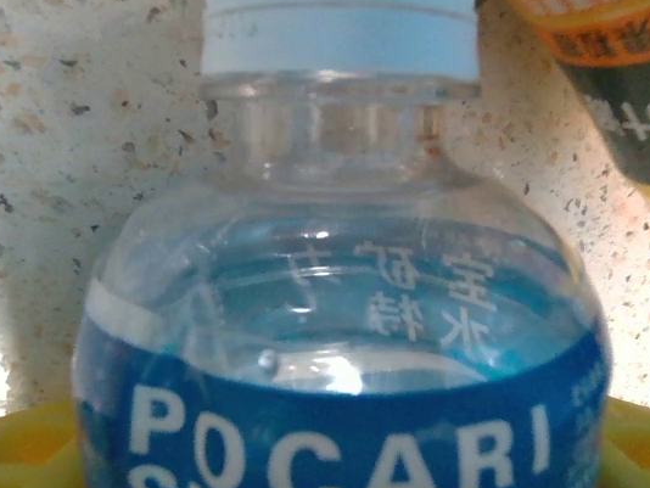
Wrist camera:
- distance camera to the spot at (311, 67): 2.6 inches
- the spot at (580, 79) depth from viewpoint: 2.8 inches
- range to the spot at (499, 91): 3.8 inches
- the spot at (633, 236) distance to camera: 4.8 inches
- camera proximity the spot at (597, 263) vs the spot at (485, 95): the spot at (485, 95)
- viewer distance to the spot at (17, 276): 3.1 inches
